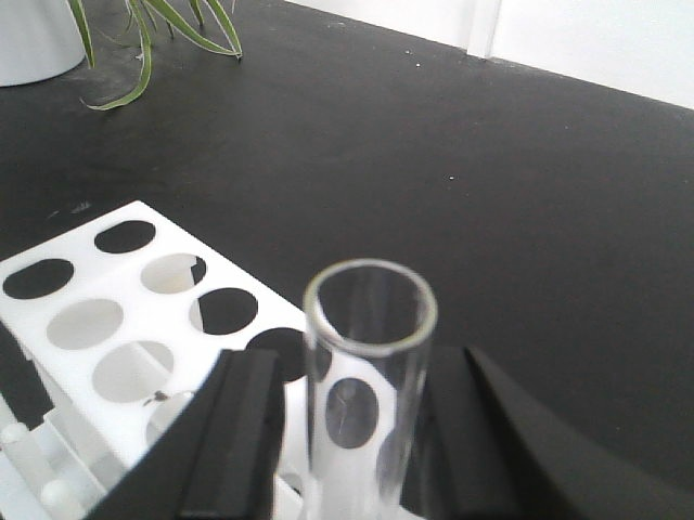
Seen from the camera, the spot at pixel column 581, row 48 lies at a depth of 59.3 cm.
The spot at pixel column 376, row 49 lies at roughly 71.4 cm from the camera.
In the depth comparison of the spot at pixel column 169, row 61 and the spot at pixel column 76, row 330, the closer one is the spot at pixel column 76, row 330.
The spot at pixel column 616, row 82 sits 58.7 cm from the camera.
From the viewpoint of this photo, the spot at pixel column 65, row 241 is 21.7 cm away.
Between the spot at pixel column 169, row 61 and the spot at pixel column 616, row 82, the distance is 51.2 cm.
